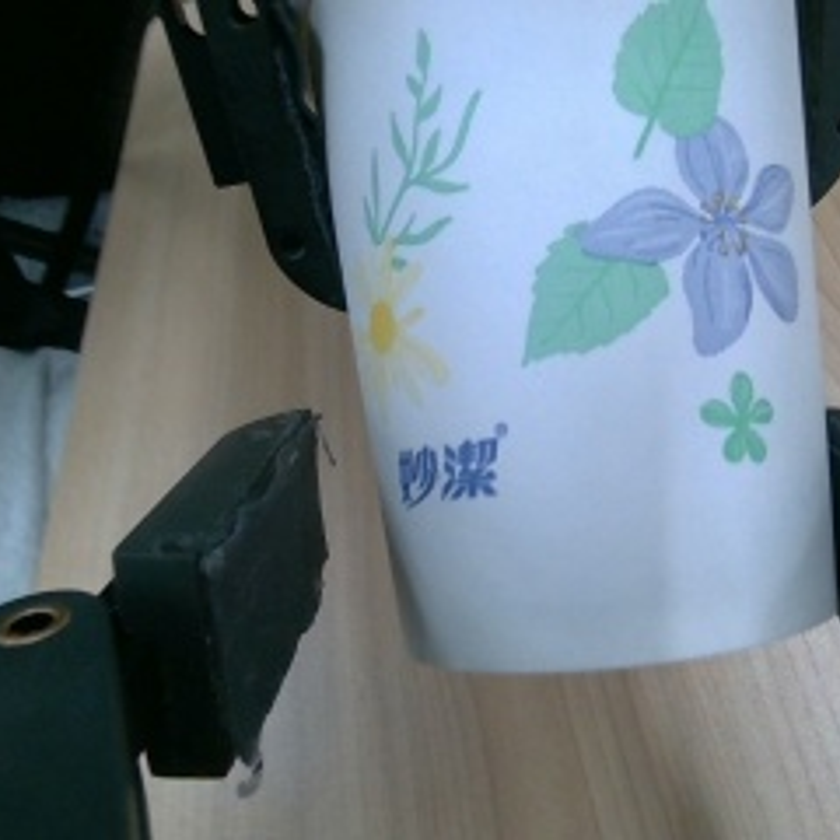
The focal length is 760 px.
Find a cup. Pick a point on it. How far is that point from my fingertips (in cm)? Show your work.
Where the fingertips would meet: at (562, 477), depth ≈ 11.2 cm
Cup: at (568, 155), depth ≈ 6.2 cm
Forward = object depth - fingertip depth = 6.2 - 11.2 = -5.0 cm
Right of the fingertips ≈ -0.3 cm
Down from the fingertips ≈ -3.0 cm
Total distance = sqrt(forward^2 + right^2 + down^2) = sqrt((-5.0)^2 + (-0.3)^2 + (-3.0)^2) = 5.8 cm
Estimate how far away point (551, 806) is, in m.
0.16
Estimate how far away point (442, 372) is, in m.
0.08
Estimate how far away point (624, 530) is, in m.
0.07
